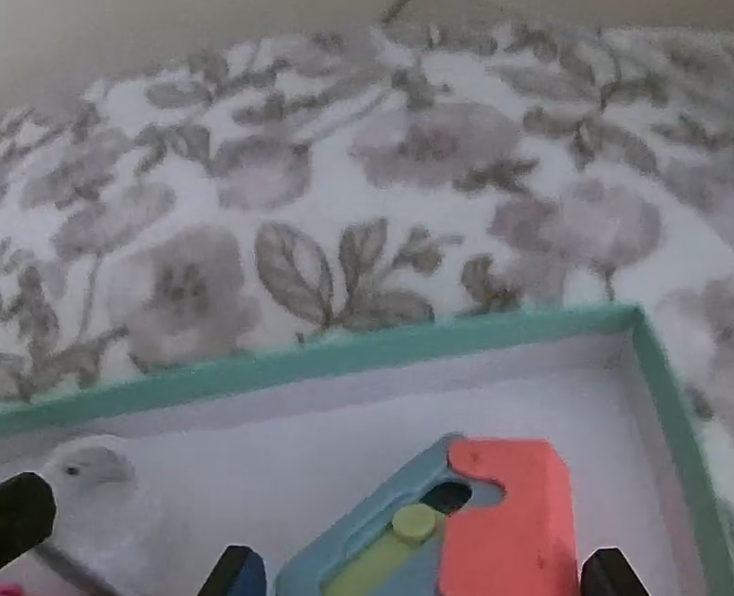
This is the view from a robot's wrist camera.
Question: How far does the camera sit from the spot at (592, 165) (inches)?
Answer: 9.2 inches.

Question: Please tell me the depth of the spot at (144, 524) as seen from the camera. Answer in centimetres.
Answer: 15.5 centimetres.

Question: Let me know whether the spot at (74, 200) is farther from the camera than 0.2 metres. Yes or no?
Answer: Yes.

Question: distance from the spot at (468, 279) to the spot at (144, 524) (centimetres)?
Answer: 13.5 centimetres.

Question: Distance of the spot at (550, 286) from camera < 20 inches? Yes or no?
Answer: Yes.

